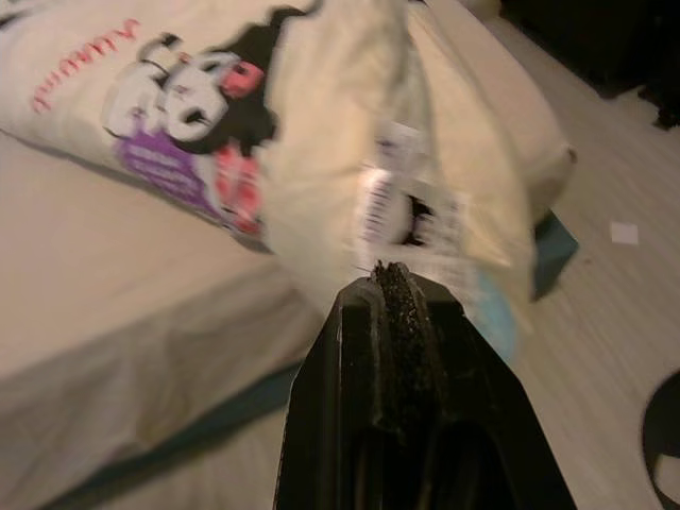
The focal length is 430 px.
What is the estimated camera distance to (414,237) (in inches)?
11.89

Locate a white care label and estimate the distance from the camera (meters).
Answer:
[388, 202], 0.294 meters

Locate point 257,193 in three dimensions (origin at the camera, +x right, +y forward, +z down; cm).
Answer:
(-6.9, 35.9, -4.8)

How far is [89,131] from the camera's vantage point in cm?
45.1

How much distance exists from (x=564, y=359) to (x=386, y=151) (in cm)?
66.4

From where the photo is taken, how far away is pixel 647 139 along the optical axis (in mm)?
946

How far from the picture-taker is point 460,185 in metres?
0.367

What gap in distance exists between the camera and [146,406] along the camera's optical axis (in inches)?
20.38

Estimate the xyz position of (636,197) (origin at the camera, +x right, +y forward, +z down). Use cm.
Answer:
(60.1, 88.3, -11.1)

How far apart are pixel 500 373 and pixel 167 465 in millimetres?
895

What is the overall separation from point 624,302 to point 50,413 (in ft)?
2.989

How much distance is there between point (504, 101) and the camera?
0.461 metres

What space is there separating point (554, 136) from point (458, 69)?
0.126 m

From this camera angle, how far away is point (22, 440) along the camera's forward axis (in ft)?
1.681

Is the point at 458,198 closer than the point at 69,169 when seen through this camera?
Yes

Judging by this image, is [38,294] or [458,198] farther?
[38,294]

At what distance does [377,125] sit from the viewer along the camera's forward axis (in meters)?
0.298

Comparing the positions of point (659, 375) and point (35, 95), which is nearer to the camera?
point (35, 95)
